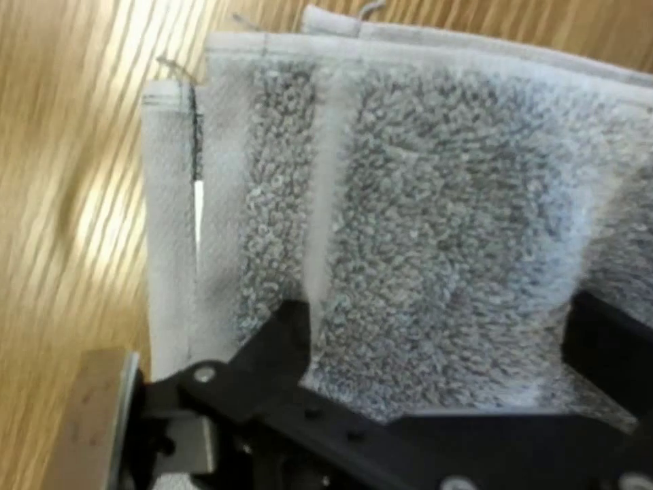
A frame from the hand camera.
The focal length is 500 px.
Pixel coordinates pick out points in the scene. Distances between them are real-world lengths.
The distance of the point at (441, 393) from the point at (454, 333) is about 0.019 m.
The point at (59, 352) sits 0.158 m from the camera.
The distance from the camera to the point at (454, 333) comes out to 0.142 m.
